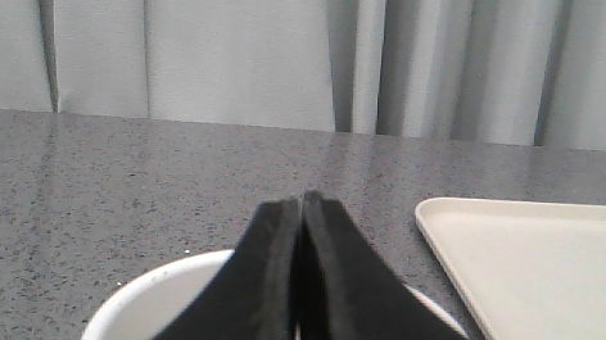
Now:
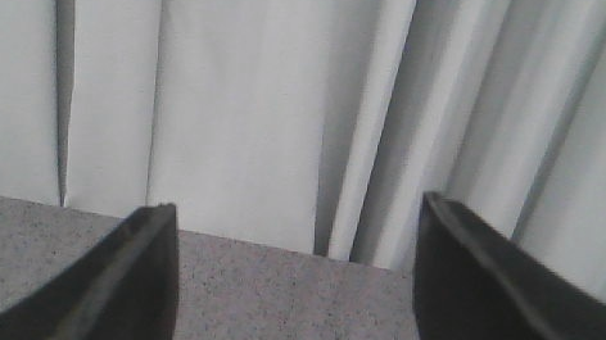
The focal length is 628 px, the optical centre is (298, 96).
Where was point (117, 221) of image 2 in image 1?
[118, 118]
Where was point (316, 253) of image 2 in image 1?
[340, 130]
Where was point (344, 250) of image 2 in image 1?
[368, 126]
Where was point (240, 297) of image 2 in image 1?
[264, 156]
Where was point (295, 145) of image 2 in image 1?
[299, 3]
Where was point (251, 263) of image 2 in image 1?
[270, 138]
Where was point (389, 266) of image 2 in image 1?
[419, 134]
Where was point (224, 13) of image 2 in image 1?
out of view
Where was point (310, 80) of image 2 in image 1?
out of view
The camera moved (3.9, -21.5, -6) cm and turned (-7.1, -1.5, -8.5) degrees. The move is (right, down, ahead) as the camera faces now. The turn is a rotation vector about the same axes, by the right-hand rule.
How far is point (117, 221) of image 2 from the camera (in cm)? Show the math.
Match in image 1: (118, 118)
Lens distortion: small
Corrected for the turn = (118, 118) rotated by (7.1, 1.5, 8.5) degrees = (139, 15)
Parallax in y = 15 − 221 = -206 px
Pixels from centre = 15 − 96 = -81 px
Depth = (focal length × move down − pixels from centre × move ahead) / parallax = (628 × (-21.5) − (-81) × (-6)) / (-206) = (-13502 − 486) / (-206) = -13988 / (-206) = 67.9 cm
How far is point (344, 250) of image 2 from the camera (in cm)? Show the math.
Match in image 1: (368, 126)
Lens distortion: small
Corrected for the turn = (368, 126) rotated by (7.1, 1.5, 8.5) degrees = (385, 60)
Parallax in y = 60 − 250 = -190 px
Pixels from centre = 60 − 96 = -36 px
Depth = (focal length × move down − pixels from centre × move ahead) / parallax = (628 × (-21.5) − (-36) × (-6)) / (-190) = (-13502 − 216) / (-190) = -13718 / (-190) = 72.2 cm
